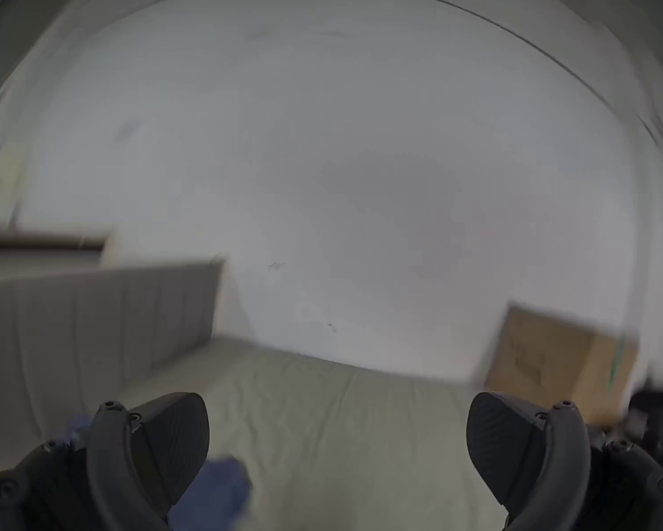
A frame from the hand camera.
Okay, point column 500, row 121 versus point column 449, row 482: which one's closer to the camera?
point column 449, row 482
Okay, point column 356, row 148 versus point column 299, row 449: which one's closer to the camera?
point column 299, row 449
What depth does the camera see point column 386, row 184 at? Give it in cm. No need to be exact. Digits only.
115
